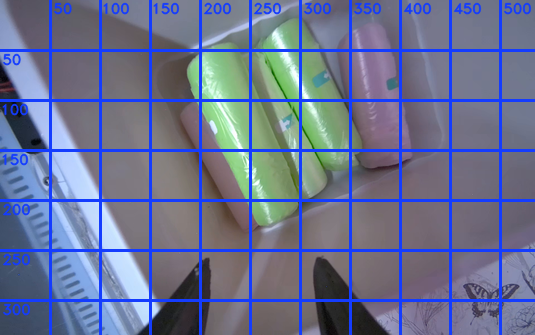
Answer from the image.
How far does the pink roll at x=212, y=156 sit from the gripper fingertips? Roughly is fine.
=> 12 cm
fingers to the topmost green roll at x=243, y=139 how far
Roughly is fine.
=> 9 cm
